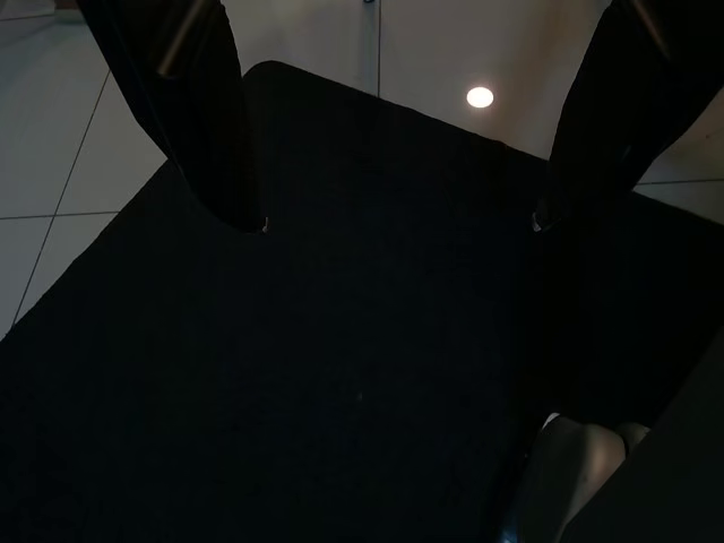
Q1. Depth reading at the spot at column 679, row 132?
A1. Around 74 millimeters.

Q2. How far is the spot at column 146, row 119 from where the picture was taken?
A2. Around 73 millimeters.

Q3. Estimate how far from the lens the spot at column 584, row 87 is.
A3. Around 88 millimeters.

Q4. What's the distance from my viewpoint to the spot at column 660, row 46?
A4. Around 68 millimeters.

Q5. I wonder if the spot at column 566, row 118 is further away from the camera than the spot at column 220, row 23. Write 1 for yes and 0 for no.
A5. 1

